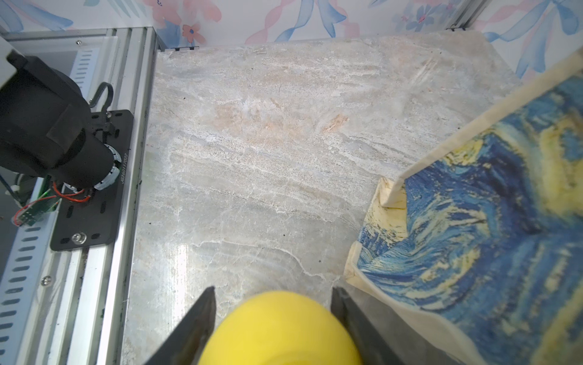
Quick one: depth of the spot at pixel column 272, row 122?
Around 34.3 centimetres.
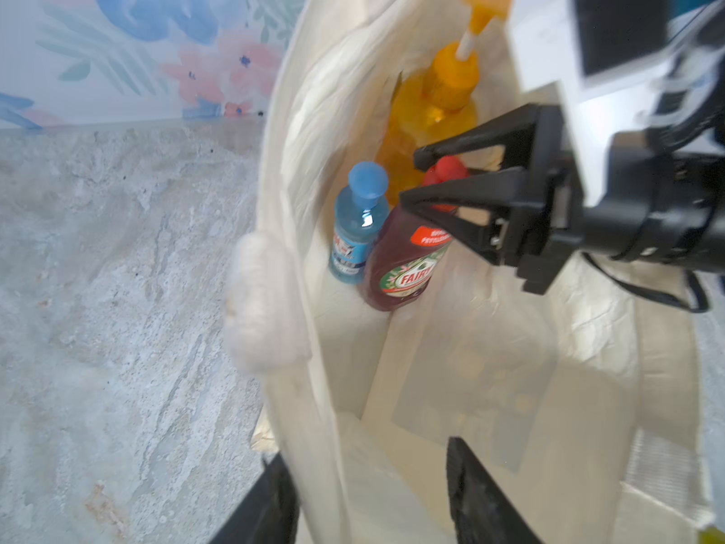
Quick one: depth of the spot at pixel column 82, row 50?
Around 34.2 centimetres.
